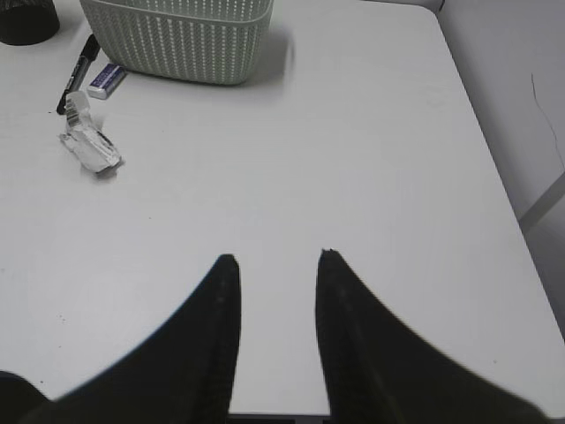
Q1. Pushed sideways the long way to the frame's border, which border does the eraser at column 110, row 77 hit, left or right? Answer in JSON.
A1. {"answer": "right"}

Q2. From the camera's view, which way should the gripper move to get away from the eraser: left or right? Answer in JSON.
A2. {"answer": "right"}

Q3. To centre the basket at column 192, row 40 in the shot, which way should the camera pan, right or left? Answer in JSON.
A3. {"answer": "left"}

